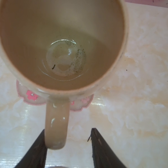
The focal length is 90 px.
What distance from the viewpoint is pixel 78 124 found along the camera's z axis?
0.488 ft

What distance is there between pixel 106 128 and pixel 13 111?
0.146 metres

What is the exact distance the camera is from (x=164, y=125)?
0.587 feet

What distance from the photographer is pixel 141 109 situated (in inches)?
6.73

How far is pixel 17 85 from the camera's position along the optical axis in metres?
0.129

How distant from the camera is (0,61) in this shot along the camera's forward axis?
0.406ft

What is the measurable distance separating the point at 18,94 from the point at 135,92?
0.608ft

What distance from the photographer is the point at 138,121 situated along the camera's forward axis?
0.557 ft

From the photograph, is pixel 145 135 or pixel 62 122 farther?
pixel 145 135

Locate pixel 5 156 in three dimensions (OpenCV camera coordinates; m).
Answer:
(-0.116, 0.100, 0.125)

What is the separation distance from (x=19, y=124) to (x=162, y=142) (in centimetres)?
22.8

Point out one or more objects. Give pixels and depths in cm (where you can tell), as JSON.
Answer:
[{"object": "pink flower coaster", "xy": [32, 97], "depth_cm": 13.4}, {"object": "beige-olive mug", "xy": [61, 43]}]

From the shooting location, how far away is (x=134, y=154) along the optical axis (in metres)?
0.168

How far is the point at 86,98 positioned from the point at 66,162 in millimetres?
96

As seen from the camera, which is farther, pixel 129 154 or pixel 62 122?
pixel 129 154

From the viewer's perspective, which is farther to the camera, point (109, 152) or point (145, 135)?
point (145, 135)

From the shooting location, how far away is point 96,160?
8.5 centimetres

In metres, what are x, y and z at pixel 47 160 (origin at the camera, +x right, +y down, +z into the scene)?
(-0.056, 0.107, 0.138)
